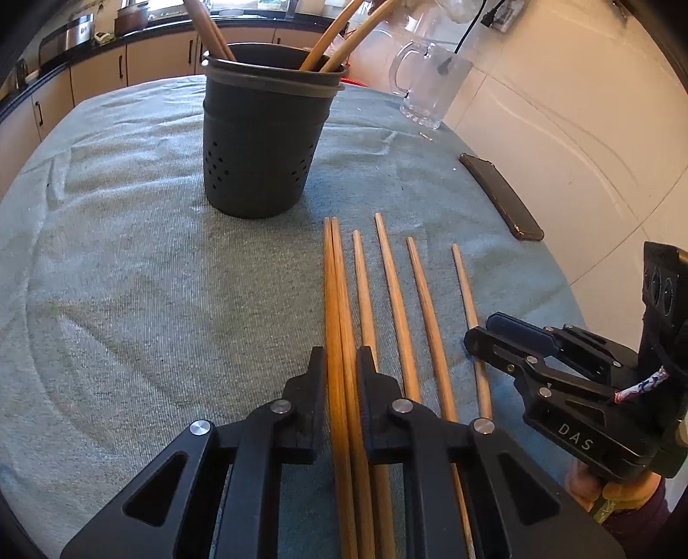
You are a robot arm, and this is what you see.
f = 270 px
<question>Checking: how far is the surface at (530,172) from my camera right now? I need it in millimetres. Answer in JSON.</question>
<answer>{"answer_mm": 381}</answer>
<question>What depth does the camera see the surface at (416,440) at? I need it in millimetres. Answer in JSON.</question>
<answer>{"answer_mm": 60}</answer>
<question>If I'm looking through this camera, how far away is the surface at (287,425)? I need it in millimetres. Answer in JSON.</question>
<answer>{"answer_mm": 71}</answer>
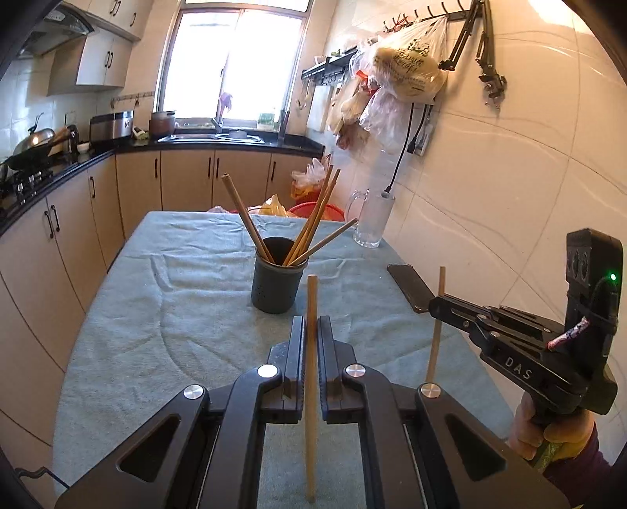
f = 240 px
<question>Checking: how far is the surface at (331,154) from my camera right now? I need it in millimetres. Answer in JSON.</question>
<answer>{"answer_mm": 1373}</answer>
<question>What depth does the camera see the surface at (362,91) at? I need it in millimetres. Answer in JSON.</question>
<answer>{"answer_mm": 864}</answer>
<question>If I'm looking through this camera, how far away is the surface at (503,165)? I need it in millimetres. Answer in JSON.</question>
<answer>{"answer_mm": 408}</answer>
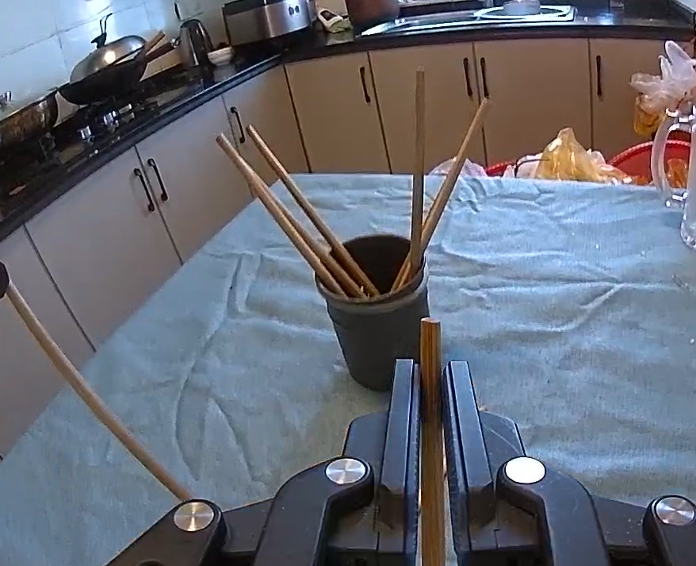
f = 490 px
<question>Checking: how far is the surface at (442,253) from my camera right now? I need it in millimetres. Answer in JSON.</question>
<answer>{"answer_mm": 516}</answer>
<question>What depth does the camera see the surface at (487,292) at? I need it in millimetres. Answer in JSON.</question>
<answer>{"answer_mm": 449}</answer>
<question>If I'm looking through this camera, how far away is the surface at (642,535)? I need it in millimetres. Answer in JSON.</question>
<answer>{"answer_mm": 58}</answer>
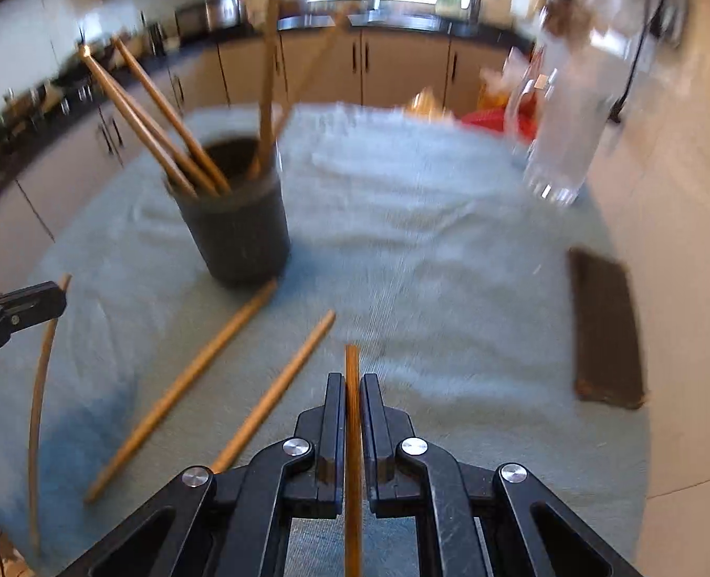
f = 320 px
<question>Checking: how far is the surface at (293,355) from my camera right now? I need it in millimetres. Answer in JSON.</question>
<answer>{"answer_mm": 219}</answer>
<question>What depth does the camera see the surface at (329,319) at? I need it in millimetres. Answer in JSON.</question>
<answer>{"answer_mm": 235}</answer>
<question>If I'm looking through this camera, how far away is the surface at (247,201)? I need it in millimetres. Answer in JSON.</question>
<answer>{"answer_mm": 194}</answer>
